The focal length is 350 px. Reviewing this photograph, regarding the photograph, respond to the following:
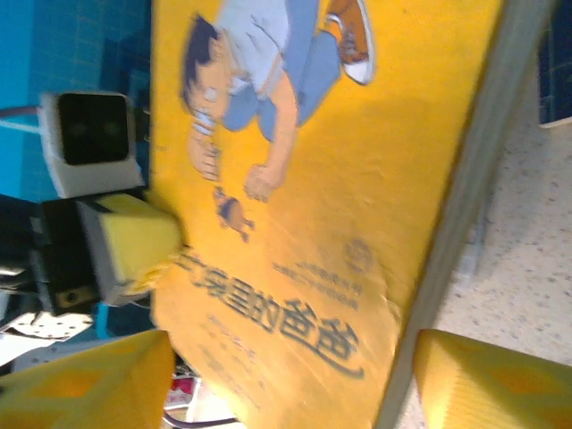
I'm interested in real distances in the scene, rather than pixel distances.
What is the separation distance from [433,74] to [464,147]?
1.6 cm

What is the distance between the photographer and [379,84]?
79mm

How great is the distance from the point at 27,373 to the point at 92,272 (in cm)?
15.0

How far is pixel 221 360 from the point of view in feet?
0.49

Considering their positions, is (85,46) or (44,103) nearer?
(44,103)

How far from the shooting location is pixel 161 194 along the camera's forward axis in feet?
0.55

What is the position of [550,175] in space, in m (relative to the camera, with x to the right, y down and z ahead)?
(0.183, -0.029, 0.240)

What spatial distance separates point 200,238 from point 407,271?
0.09 meters

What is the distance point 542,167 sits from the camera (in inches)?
9.65

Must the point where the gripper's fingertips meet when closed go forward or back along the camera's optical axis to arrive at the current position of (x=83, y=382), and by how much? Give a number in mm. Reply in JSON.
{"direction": "back", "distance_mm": 22}

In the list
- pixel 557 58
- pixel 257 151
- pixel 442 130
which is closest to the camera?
pixel 442 130

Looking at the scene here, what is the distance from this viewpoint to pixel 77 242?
198 mm

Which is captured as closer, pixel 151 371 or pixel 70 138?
pixel 151 371

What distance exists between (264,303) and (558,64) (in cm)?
26.2

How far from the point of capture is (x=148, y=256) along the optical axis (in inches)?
6.30

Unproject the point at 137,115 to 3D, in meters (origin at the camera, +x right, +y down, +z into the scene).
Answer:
(-0.097, -0.066, 0.225)

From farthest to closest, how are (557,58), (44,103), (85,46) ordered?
(85,46) → (557,58) → (44,103)

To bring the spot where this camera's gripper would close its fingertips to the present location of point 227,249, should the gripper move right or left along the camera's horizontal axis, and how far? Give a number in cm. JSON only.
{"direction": "left", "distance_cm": 2.4}

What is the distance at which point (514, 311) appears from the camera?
9.88 inches

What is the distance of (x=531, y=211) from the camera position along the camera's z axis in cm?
24.9

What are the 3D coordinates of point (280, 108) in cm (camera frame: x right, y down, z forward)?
(-0.2, -3.2, 10.2)

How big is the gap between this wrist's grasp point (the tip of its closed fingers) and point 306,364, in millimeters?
23

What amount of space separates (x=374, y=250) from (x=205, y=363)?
0.11m

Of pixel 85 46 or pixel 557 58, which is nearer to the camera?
pixel 557 58

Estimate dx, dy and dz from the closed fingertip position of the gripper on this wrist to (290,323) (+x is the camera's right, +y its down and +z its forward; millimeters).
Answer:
(0, -1, 18)

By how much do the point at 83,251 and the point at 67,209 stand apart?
0.03m

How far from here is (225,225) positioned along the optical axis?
0.429 ft
